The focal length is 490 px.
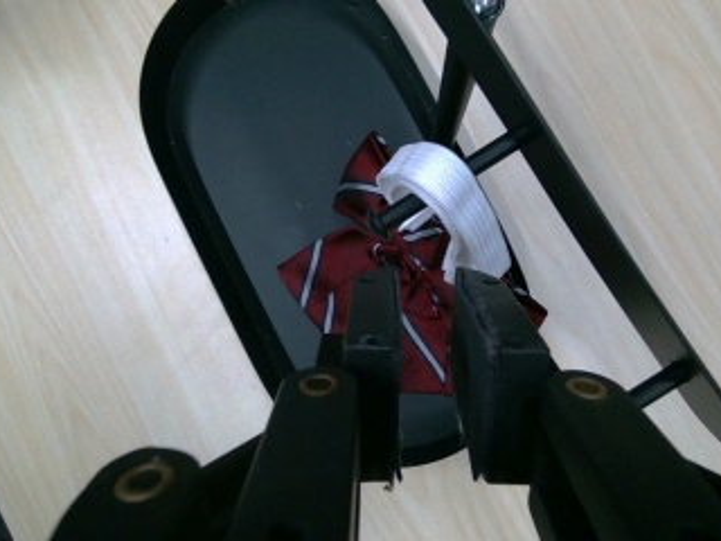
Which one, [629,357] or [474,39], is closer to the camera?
[474,39]

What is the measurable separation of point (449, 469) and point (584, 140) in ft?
0.695

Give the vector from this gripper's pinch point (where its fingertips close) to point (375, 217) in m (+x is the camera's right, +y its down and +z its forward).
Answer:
(-0.009, -0.019, 0.001)

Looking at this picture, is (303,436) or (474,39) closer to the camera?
(303,436)

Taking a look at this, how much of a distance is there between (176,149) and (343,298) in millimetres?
138

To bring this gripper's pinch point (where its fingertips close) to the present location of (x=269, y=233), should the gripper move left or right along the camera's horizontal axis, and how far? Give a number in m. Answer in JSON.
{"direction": "left", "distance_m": 0.067}

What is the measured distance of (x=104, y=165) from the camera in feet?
1.014

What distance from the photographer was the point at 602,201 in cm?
28.5

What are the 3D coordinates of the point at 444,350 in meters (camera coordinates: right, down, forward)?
(0.048, 0.046, 0.279)

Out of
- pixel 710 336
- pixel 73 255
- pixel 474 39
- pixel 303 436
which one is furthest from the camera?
pixel 73 255

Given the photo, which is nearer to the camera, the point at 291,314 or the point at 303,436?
the point at 303,436

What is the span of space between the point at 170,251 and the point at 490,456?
0.270 m

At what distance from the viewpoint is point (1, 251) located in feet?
1.028

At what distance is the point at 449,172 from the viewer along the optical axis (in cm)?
10.7

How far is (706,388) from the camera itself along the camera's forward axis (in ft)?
0.333

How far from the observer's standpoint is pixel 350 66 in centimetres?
29.5

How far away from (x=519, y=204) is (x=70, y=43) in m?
0.297

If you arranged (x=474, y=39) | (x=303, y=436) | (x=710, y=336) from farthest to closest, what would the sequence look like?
(x=710, y=336), (x=474, y=39), (x=303, y=436)

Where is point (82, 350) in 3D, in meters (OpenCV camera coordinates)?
(-0.173, 0.050, 0.308)

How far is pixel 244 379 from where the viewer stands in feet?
0.982

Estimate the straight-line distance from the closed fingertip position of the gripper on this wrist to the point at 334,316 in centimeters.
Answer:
18.0

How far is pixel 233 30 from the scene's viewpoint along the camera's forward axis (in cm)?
30.2

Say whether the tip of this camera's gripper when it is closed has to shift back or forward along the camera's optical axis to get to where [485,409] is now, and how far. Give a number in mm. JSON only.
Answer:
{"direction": "back", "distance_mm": 38}

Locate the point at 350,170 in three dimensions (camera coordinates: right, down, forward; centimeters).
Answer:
(-0.5, -5.4, 26.3)

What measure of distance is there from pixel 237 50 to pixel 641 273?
277 mm

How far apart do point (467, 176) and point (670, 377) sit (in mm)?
65

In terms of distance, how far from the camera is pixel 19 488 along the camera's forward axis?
0.310 metres
